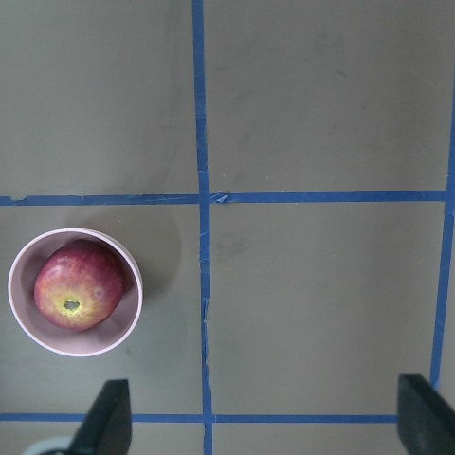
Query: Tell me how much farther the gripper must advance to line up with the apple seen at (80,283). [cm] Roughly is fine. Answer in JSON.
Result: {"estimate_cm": 21}
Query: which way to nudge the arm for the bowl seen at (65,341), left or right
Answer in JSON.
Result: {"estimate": "left"}
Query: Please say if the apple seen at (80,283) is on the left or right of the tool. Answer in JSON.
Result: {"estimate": "left"}
